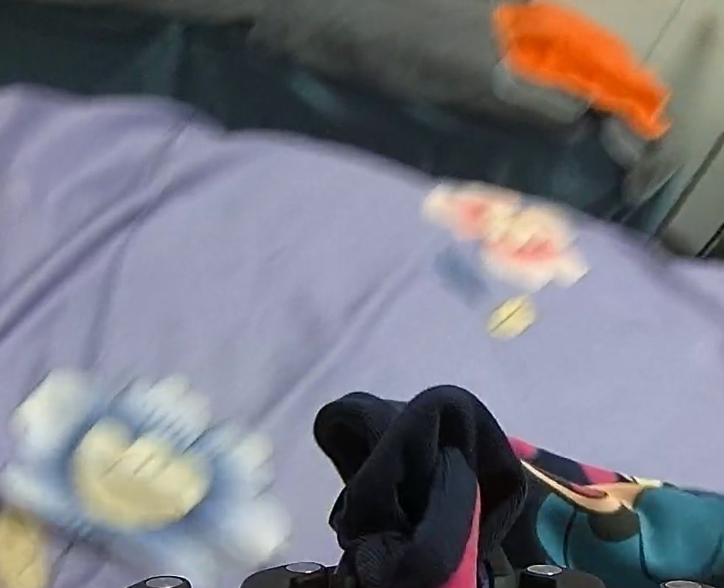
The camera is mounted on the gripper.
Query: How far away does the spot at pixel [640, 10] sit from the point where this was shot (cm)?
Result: I'd say 131.2 cm.
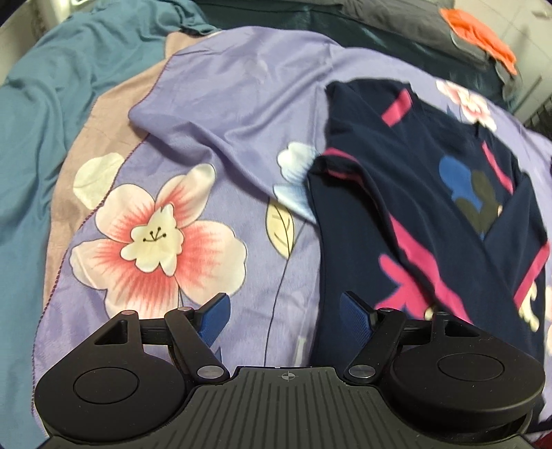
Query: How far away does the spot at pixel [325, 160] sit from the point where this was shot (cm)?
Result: I'd say 24.1 cm.
